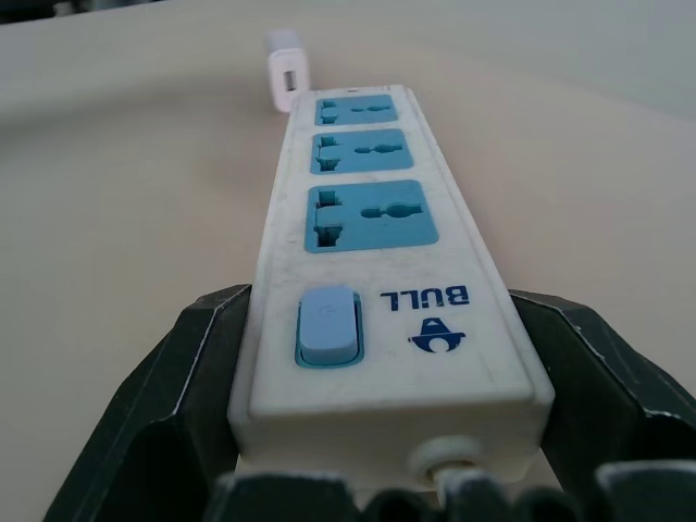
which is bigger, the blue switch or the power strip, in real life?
power strip
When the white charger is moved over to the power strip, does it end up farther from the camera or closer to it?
closer
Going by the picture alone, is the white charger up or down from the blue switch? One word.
up
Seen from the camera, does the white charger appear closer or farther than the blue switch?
farther
